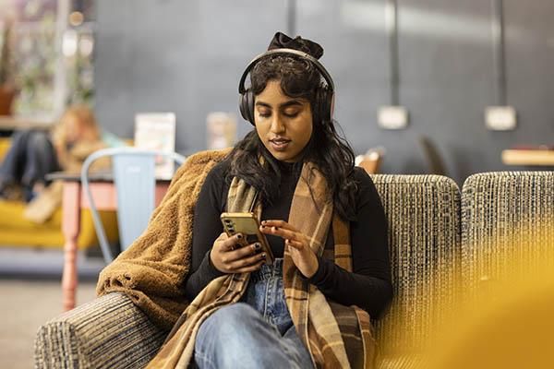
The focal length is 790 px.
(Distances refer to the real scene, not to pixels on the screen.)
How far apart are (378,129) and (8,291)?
2480mm

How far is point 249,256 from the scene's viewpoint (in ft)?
4.90

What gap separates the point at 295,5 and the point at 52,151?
2.00m

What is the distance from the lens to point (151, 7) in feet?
17.9

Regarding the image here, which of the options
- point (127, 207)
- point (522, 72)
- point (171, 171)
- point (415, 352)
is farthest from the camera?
point (522, 72)

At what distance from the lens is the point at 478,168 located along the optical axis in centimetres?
493

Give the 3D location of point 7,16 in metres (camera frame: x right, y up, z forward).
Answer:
(-2.55, 1.60, 7.50)

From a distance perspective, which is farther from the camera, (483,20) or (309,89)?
(483,20)

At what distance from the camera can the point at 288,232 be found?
1409mm

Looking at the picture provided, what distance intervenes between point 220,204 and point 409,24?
3.68 meters

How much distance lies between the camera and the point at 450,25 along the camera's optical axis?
4984mm

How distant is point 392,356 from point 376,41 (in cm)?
367

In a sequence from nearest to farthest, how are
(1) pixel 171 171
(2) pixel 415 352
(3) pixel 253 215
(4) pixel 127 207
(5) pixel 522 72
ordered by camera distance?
1. (3) pixel 253 215
2. (2) pixel 415 352
3. (4) pixel 127 207
4. (1) pixel 171 171
5. (5) pixel 522 72

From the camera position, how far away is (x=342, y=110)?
5133 mm

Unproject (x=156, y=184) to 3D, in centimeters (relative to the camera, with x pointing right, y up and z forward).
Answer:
(-49, 0, 322)

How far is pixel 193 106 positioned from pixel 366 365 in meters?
4.08

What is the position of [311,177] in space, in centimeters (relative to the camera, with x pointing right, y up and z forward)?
(7, 1, 164)

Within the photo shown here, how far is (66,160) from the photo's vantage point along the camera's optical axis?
540 cm

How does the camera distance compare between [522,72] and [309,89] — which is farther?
[522,72]

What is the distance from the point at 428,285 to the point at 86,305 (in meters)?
0.71

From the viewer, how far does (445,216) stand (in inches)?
67.1

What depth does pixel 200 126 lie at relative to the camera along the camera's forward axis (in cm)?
536

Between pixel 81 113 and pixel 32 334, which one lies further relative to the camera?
pixel 81 113
